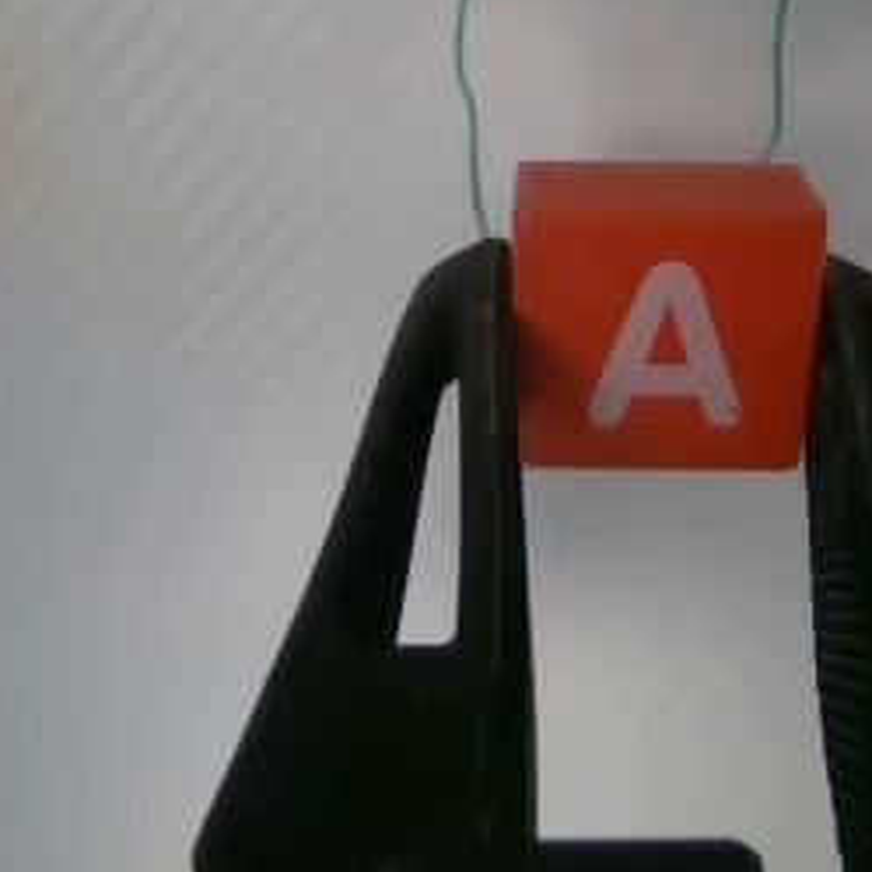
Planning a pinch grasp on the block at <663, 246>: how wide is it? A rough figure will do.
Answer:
~3 cm
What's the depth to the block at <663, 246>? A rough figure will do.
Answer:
~11 cm
